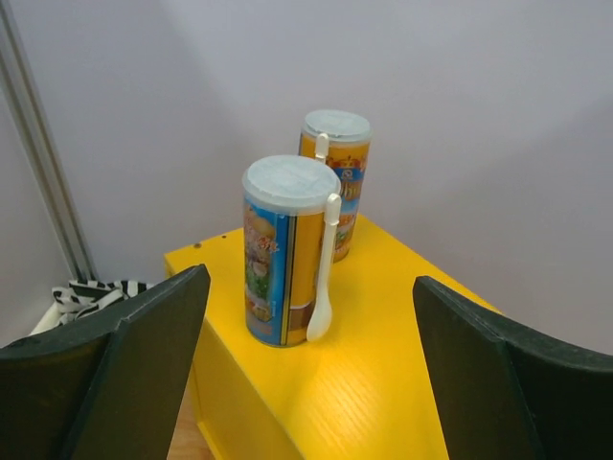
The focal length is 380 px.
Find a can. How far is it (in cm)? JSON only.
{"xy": [288, 189], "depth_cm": 23.8}
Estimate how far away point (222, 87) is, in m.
0.521
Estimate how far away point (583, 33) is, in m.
0.443
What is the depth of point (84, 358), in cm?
7.0
